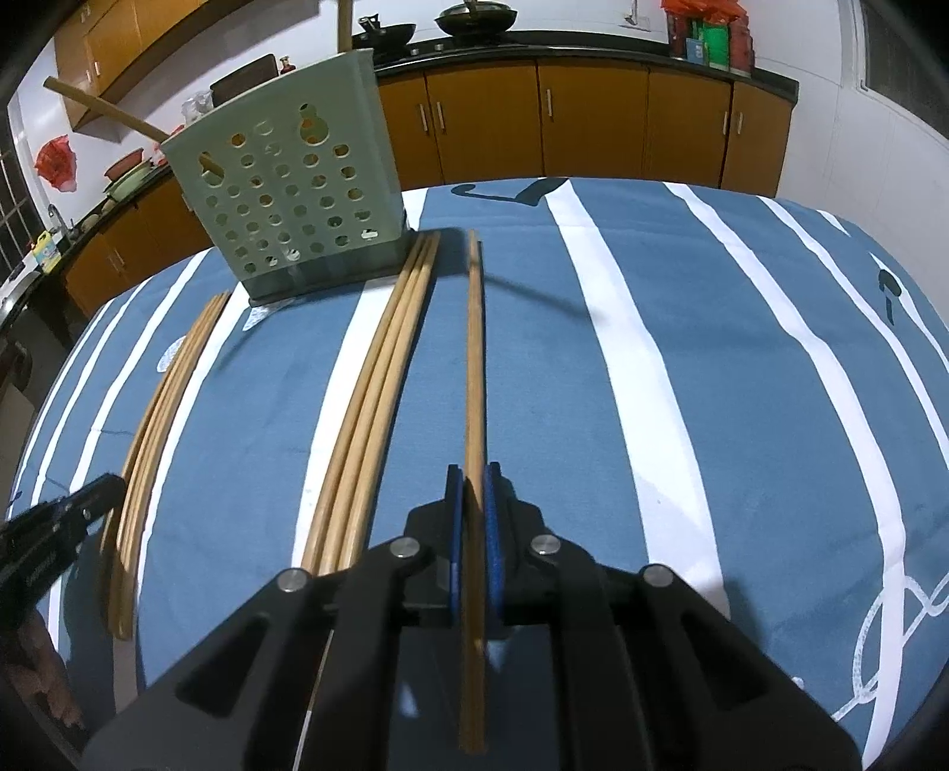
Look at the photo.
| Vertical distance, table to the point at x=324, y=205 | 0.06m. |
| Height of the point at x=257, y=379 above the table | 0.00m. |
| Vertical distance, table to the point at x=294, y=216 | 0.06m. |
